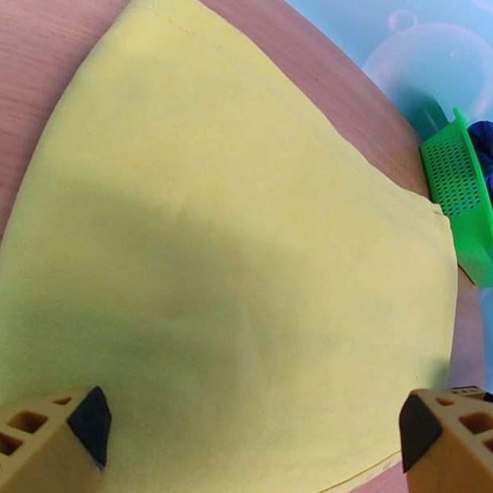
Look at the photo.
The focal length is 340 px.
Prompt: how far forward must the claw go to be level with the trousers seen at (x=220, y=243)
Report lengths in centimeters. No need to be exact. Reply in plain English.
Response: About 7 cm, forward only.

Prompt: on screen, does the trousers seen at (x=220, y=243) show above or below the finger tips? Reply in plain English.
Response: In the frame, the trousers seen at (x=220, y=243) is above the finger tips.

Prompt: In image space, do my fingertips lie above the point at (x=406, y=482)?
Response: Yes.

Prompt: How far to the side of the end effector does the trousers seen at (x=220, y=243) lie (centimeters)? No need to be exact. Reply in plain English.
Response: 2 cm left, more or less.

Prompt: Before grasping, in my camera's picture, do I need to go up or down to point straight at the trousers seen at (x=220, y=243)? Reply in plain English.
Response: Up, in its own frame.

